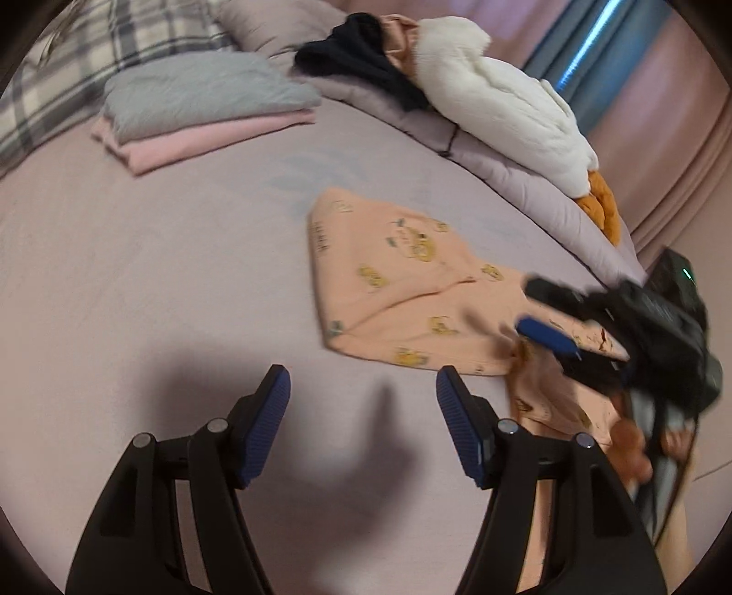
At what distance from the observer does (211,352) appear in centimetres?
12.5

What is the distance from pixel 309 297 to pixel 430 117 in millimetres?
423

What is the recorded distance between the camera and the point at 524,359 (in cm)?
19.5

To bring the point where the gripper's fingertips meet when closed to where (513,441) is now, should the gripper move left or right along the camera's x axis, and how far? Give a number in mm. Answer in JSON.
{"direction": "right", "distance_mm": 43}

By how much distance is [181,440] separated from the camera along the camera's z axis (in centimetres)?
6.7

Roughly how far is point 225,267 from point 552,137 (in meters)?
0.514

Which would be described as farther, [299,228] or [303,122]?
[303,122]

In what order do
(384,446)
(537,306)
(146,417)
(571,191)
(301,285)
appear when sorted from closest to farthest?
1. (146,417)
2. (384,446)
3. (301,285)
4. (537,306)
5. (571,191)

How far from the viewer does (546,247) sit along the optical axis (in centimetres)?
39.9

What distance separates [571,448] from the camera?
6.0 centimetres

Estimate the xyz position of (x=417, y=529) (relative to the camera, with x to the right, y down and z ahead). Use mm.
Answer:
(26, 117, 108)

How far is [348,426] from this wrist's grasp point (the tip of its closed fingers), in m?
0.030

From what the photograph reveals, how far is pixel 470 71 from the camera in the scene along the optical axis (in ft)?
0.981

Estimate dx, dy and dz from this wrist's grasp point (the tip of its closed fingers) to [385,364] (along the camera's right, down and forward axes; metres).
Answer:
(0.011, 0.002, 0.030)

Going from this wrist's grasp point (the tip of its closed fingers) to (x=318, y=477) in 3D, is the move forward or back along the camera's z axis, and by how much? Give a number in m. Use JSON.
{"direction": "back", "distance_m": 0.019}

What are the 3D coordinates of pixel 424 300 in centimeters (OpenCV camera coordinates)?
(4.2, 0.0, 20.1)

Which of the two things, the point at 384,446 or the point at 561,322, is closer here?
the point at 384,446

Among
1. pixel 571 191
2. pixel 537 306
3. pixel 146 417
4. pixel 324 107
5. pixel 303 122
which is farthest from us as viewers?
pixel 571 191

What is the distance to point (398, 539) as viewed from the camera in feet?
0.335

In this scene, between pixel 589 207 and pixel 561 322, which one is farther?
pixel 589 207

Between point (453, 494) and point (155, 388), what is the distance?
16.5 centimetres

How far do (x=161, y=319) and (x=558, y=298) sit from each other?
0.739ft

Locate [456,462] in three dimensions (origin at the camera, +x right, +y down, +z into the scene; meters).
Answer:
(0.052, 0.094, 0.138)

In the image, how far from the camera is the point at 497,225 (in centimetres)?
35.0

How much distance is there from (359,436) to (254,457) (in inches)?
2.80

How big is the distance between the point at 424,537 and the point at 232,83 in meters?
0.399

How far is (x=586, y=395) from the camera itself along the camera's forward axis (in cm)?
21.9
